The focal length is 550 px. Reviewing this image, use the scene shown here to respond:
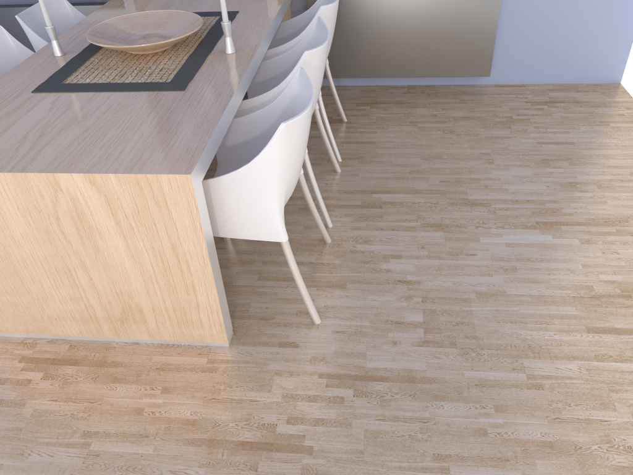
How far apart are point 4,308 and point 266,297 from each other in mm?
939

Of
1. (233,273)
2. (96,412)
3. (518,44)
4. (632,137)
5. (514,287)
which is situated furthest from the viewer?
(518,44)

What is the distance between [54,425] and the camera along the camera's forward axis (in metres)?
1.74

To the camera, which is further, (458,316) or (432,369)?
(458,316)

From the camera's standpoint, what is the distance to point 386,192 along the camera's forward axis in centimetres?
269

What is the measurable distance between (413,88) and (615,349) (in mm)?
2287

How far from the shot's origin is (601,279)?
7.00 ft

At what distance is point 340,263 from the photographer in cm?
229

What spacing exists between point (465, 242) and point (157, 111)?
136cm

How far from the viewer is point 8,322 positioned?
2.01 m

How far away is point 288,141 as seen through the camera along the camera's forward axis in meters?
1.65

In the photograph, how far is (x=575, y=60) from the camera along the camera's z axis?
11.5 feet

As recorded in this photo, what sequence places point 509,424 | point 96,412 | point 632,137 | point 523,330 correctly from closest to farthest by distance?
point 509,424 → point 96,412 → point 523,330 → point 632,137

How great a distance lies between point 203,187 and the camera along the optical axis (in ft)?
5.71

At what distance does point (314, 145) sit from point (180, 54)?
1.02 m

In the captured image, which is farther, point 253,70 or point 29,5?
point 29,5

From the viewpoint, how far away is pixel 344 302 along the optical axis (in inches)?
83.0

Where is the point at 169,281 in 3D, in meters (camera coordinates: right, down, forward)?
(-0.48, 0.14, 1.79)

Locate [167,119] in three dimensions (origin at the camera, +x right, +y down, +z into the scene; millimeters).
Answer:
(-494, -392, 1814)

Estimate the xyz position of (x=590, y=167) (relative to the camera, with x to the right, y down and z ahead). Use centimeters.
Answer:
(138, -35, 277)

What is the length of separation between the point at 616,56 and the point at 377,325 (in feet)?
8.69

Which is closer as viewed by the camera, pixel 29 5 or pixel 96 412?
pixel 96 412

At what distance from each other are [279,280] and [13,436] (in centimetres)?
105
